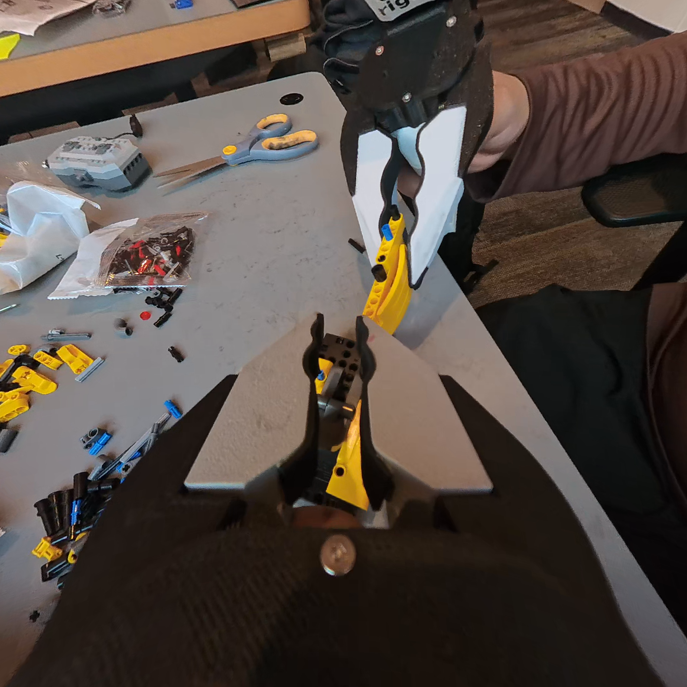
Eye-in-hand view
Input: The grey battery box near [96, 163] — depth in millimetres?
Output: 337 mm.
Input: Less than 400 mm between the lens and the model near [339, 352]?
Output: Yes.
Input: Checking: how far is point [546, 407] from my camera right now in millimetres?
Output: 302 mm.
